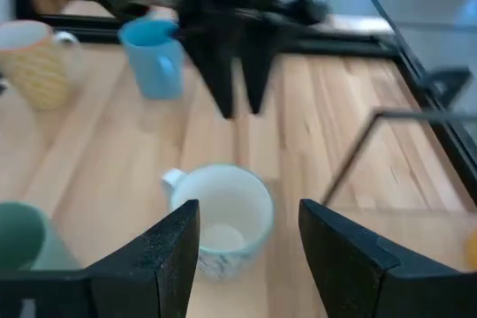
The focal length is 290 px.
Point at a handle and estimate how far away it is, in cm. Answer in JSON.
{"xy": [62, 36], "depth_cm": 41.4}
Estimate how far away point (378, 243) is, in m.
0.07
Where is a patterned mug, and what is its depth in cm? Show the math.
Location: (20, 43)
Opposite edges: (8, 81), (63, 31)
Size in pixels = √((63 - 8)² + (81 - 31)²) = 74 px
Actual size ≈ 10.3 cm
Depth = focal length × actual size / size in pixels = 290 × 10.3 / 74 = 40.4 cm
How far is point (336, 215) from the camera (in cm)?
9.0
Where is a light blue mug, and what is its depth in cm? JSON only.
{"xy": [154, 49], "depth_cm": 39.1}
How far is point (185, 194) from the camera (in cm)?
24.1
